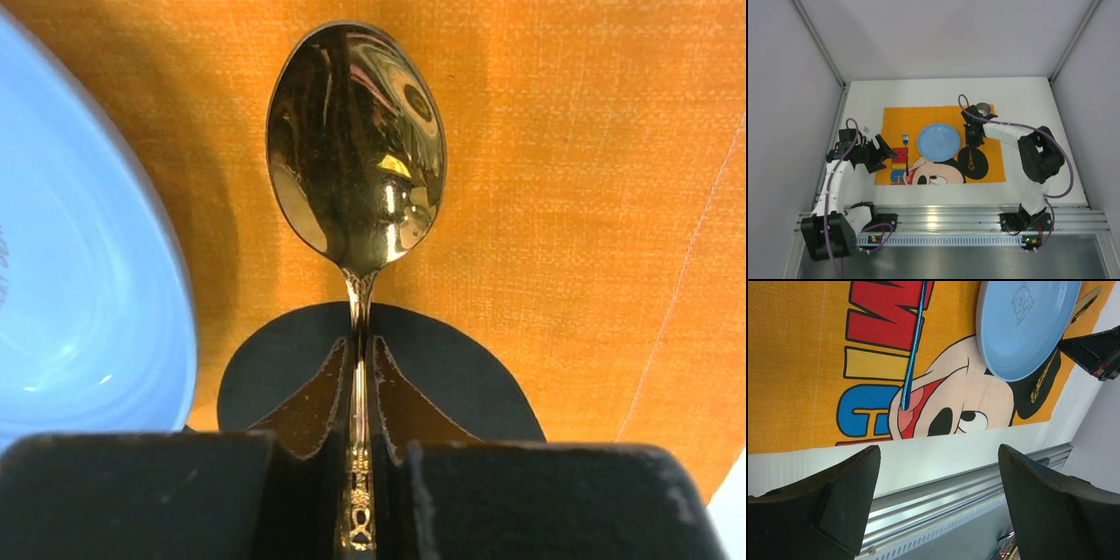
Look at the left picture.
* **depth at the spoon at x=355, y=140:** 4.2 inches
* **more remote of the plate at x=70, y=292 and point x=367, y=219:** the plate at x=70, y=292
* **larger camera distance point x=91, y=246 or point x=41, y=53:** point x=91, y=246
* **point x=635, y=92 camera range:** 4.4 inches
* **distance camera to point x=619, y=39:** 4.2 inches
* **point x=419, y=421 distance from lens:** 3.2 inches
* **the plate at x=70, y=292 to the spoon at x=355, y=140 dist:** 4.5 inches
